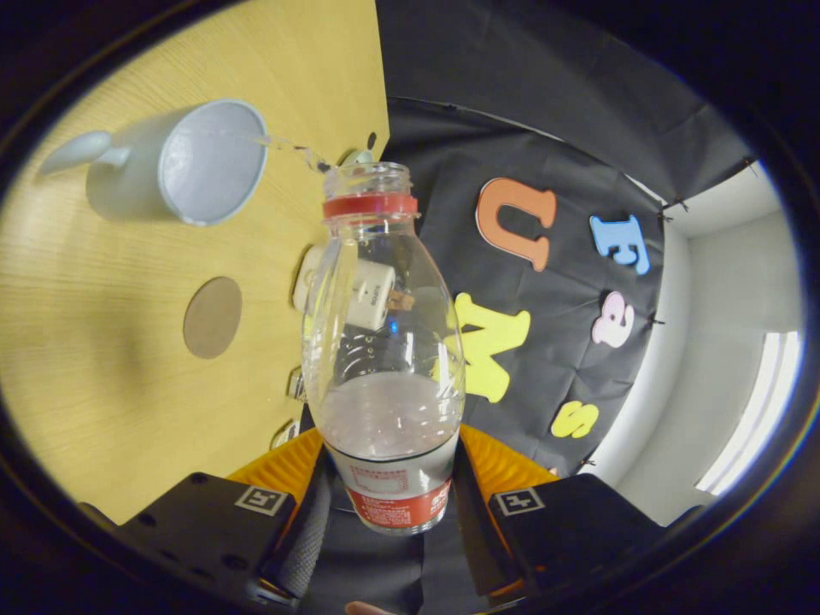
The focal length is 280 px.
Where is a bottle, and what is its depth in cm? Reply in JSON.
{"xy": [382, 366], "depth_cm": 8.5}
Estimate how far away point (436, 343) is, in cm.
8.9
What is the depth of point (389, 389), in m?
0.086
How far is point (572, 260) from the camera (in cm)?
86.2
